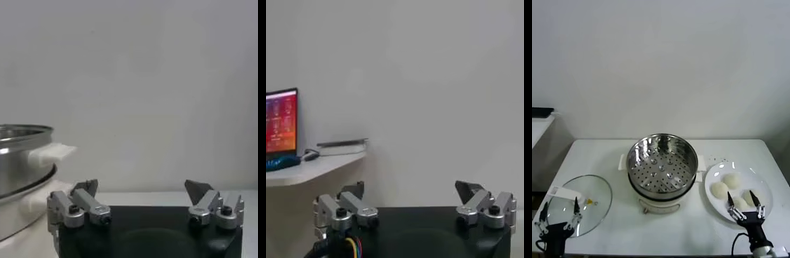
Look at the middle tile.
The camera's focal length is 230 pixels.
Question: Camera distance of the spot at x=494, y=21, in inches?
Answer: Estimated at 25.3 in.

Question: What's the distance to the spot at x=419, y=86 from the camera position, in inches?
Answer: The camera is 27.3 in from the spot at x=419, y=86.

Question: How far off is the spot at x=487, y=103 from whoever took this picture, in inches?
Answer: About 25.9 in from the camera.

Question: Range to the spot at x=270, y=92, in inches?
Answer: 31.0 in.

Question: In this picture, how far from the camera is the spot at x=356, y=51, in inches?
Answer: 28.7 in from the camera.

